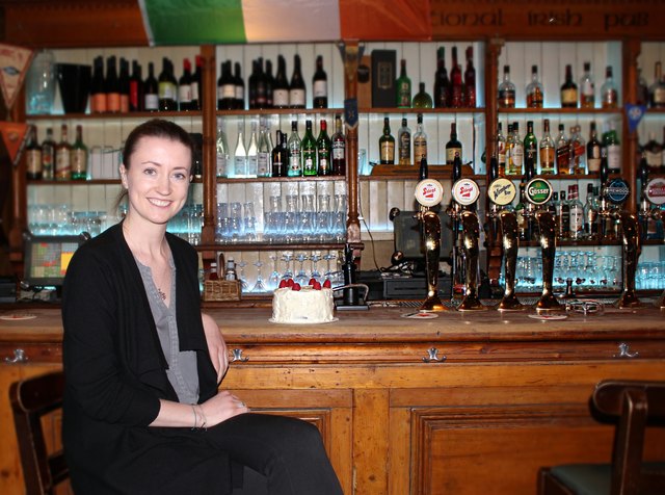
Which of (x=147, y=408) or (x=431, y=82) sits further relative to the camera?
(x=431, y=82)

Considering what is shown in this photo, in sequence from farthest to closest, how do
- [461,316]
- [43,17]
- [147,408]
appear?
[43,17]
[461,316]
[147,408]

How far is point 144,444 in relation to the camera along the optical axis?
148 centimetres

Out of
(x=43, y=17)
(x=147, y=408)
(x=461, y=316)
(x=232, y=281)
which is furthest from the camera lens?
(x=43, y=17)

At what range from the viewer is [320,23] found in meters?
3.80

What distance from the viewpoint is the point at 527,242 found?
4.23 m

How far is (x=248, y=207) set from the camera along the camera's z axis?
14.1 ft

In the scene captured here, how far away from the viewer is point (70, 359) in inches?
55.7

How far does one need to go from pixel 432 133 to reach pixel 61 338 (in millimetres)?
3069

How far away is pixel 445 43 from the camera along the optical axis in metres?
4.48

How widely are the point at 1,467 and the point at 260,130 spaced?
285cm

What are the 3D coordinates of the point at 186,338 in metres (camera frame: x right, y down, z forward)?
(-0.35, 0.22, 1.64)

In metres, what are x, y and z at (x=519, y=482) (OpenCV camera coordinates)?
(0.55, 0.70, 2.01)

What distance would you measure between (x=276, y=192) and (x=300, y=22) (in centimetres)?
116

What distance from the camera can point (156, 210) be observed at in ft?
5.47

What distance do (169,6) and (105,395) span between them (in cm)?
281

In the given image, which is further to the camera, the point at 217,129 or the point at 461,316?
the point at 217,129

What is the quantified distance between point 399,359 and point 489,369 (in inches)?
10.7

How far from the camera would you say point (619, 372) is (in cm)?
205

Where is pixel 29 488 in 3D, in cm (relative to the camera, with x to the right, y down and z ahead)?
(-63, 50, 141)

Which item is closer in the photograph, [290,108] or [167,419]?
[167,419]

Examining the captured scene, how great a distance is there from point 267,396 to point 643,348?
1.15 m

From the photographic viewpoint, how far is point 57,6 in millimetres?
4207
